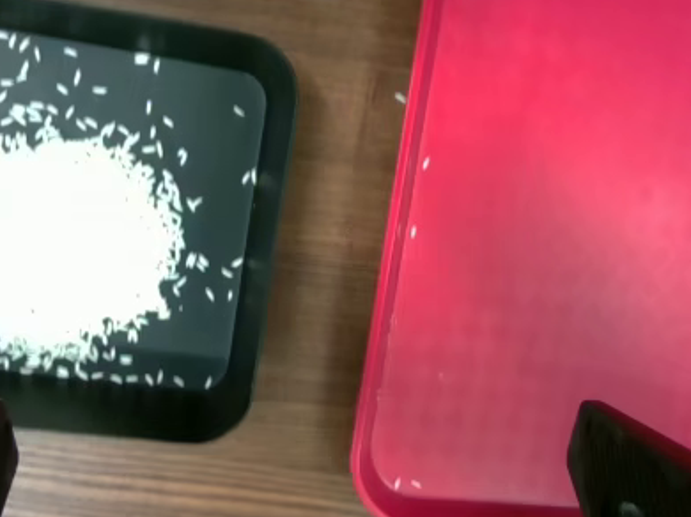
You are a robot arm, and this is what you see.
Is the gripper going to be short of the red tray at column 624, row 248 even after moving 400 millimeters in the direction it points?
nope
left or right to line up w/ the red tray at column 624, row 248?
Right, no doubt.
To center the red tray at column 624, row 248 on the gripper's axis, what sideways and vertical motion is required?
It's 187 millimeters right and 82 millimeters down.
